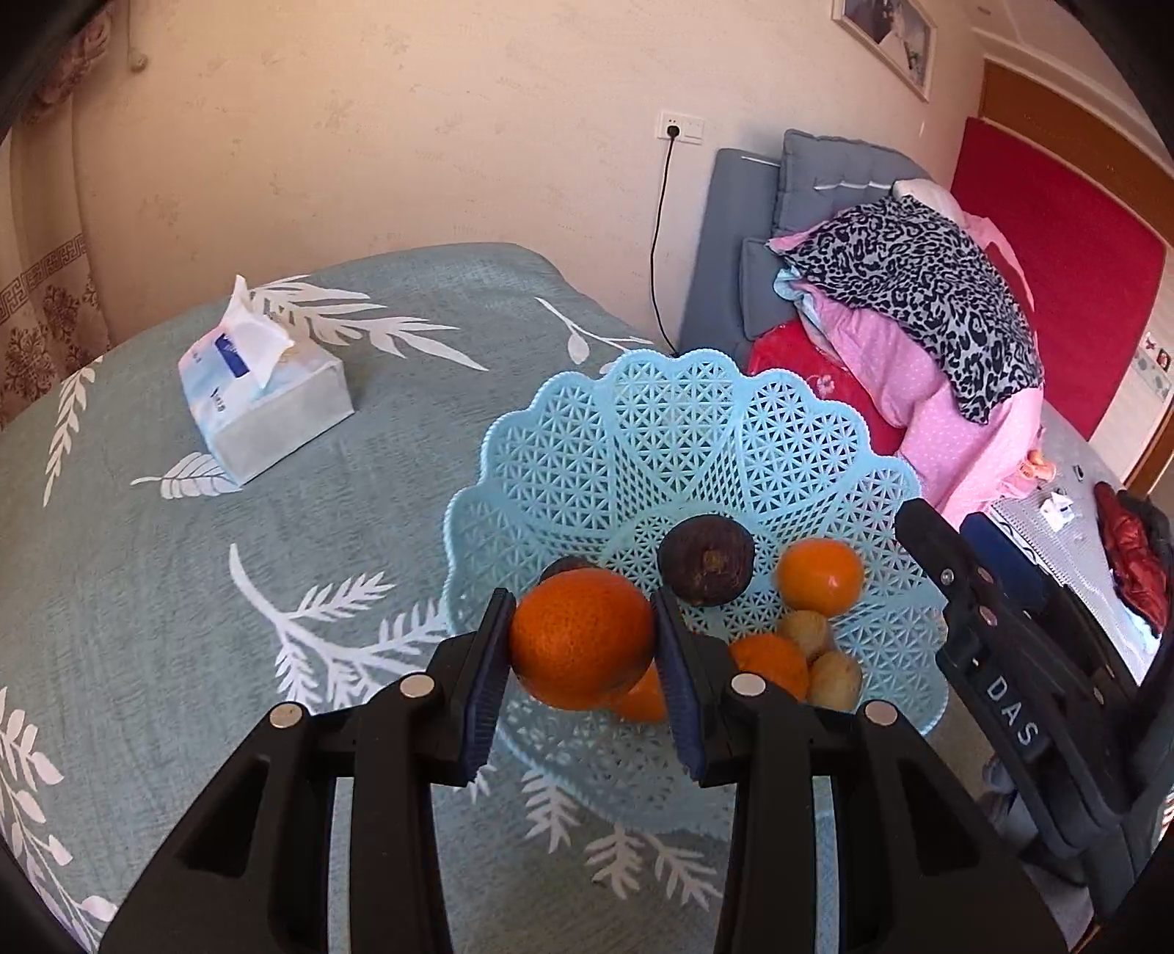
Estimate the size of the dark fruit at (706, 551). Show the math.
Actual span ≈ 3.9 cm
Opposite edges: (706, 515), (706, 606)
Span in the image = 606 - 515 = 91 px
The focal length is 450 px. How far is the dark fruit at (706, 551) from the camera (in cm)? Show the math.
Depth = focal length × actual span / span in the image = 450 × 3.9 / 91 = 19.3 cm
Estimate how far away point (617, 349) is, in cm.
33.8
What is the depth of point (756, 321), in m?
1.284
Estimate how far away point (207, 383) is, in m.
0.201
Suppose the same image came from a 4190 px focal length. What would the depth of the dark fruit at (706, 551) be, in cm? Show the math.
Depth = focal length × actual span / span in the image = 4190 × 3.9 / 91 = 179.6 cm
